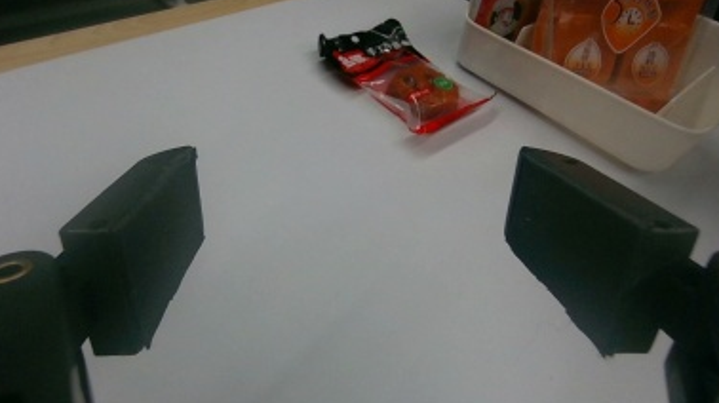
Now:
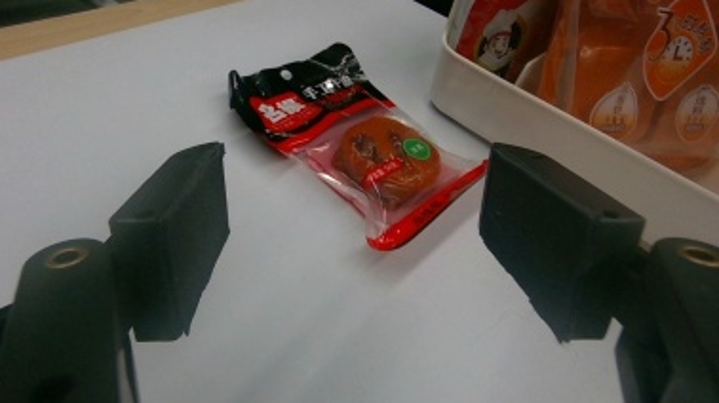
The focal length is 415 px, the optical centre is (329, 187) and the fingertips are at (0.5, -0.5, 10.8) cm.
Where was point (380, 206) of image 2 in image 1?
[417, 114]
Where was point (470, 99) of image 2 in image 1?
[485, 57]
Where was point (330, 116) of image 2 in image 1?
[385, 64]
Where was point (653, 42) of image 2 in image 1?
[608, 11]
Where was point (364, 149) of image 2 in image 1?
[408, 82]
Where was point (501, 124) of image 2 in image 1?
[507, 74]
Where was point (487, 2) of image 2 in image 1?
out of view
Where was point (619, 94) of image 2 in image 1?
[584, 46]
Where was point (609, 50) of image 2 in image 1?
[578, 17]
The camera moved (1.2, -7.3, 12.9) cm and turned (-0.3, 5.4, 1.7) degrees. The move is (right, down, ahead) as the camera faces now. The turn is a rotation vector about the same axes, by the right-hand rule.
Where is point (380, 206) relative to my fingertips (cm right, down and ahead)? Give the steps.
In image 1: (417, 114)
Lens distortion: small
Without the rotation = (417, 114) rotated by (0.3, -5.4, -1.7) degrees = (375, 111)
Parallax in y = 111 - 206 = -95 px
Pixels from centre = 111 - 187 = -76 px
Depth = (focal length · move down - pixels from centre · move ahead) / parallax = (415 · (-7.3) - (-76) · 12.9) / (-95) = (-3029.5 - (-980.4)) / (-95) = -2049.1 / (-95) = 21.6 cm
Right of the camera = (x - centre x) · depth / focal length = (380 - 329) · 21.6 / 415 = 2.7 cm
Down from the camera = (y - centre y) · depth / focal length = (206 - 187) · 21.6 / 415 = 1.0 cm
From the fingertips = (right, down, depth) - fingertips = (2.7, 1.0, 21.6) - (0.5, -0.5, 10.8) = (2.2, 1.5, 10.8) cm
Would closing now pinch that exact spot? no
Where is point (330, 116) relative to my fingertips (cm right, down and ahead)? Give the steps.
In image 1: (385, 64)
Lens distortion: small
Without the rotation = (385, 64) rotated by (0.3, -5.4, -1.7) degrees = (342, 62)
Parallax in y = 62 - 116 = -54 px
Pixels from centre = 62 - 187 = -125 px
Depth = (focal length · move down - pixels from centre · move ahead) / parallax = (415 · (-7.3) - (-125) · 12.9) / (-54) = (-3029.5 - (-1612.5)) / (-54) = -1417 / (-54) = 26.2 cm
Right of the camera = (x - centre x) · depth / focal length = (330 - 329) · 26.2 / 415 = 0.1 cm
Down from the camera = (y - centre y) · depth / focal length = (116 - 187) · 26.2 / 415 = -4.5 cm
From the fingertips = (right, down, depth) - fingertips = (0.1, -4.5, 26.2) - (0.5, -0.5, 10.8) = (-0.4, -4.0, 15.4) cm
Would closing now pinch that exact spot? no
